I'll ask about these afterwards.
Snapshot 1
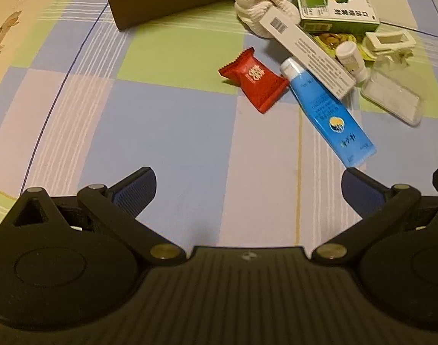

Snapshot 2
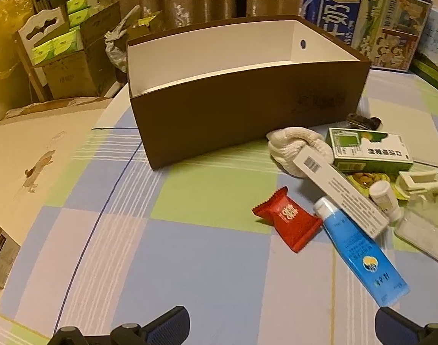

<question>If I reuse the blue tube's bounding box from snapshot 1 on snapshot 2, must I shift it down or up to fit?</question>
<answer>down</answer>
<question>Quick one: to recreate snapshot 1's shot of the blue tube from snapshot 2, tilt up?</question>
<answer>no</answer>
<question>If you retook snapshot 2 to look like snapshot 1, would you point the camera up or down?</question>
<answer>down</answer>
